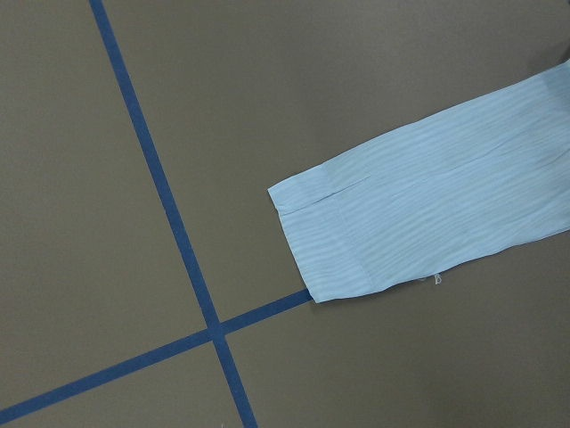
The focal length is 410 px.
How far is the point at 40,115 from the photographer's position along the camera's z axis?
0.327m

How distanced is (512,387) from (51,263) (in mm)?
373

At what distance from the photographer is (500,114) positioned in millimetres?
352

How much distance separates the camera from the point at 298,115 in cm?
34.1

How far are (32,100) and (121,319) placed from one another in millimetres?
187

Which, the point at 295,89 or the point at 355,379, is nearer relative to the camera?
the point at 355,379

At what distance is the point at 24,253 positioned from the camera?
315 millimetres

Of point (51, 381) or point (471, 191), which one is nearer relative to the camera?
point (51, 381)

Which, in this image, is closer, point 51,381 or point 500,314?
point 51,381

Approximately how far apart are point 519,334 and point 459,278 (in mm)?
66

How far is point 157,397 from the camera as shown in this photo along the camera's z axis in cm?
31.1

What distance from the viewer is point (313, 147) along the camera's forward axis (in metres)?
0.339

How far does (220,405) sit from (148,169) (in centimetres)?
19.0

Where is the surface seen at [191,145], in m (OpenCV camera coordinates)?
(-0.075, -0.057, 0.332)

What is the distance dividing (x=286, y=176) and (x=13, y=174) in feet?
0.696

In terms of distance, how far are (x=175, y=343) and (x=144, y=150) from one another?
6.01 inches

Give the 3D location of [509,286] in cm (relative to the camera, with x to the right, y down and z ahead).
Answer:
(18.3, 5.7, 33.7)

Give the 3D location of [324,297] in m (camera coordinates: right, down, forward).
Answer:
(0.031, 0.063, 0.324)

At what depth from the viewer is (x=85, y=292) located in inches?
12.39

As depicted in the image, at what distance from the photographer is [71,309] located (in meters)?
0.313

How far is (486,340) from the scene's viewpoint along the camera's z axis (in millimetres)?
331
